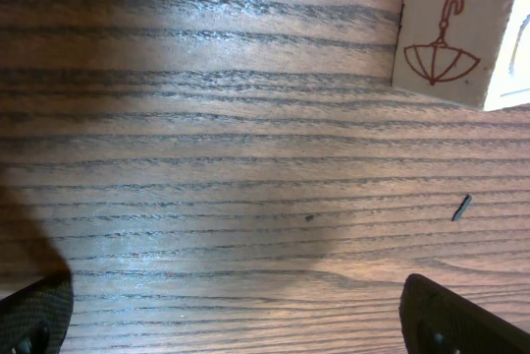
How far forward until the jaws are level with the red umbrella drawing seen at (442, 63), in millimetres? 15 millimetres more.
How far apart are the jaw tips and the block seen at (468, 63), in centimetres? 8.6 centimetres.
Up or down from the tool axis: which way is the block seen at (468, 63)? You'd move up.
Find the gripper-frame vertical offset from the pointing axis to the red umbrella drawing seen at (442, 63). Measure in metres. Go 0.063 metres up.
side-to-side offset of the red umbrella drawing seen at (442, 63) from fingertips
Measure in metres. Roughly 0.055 metres to the right.
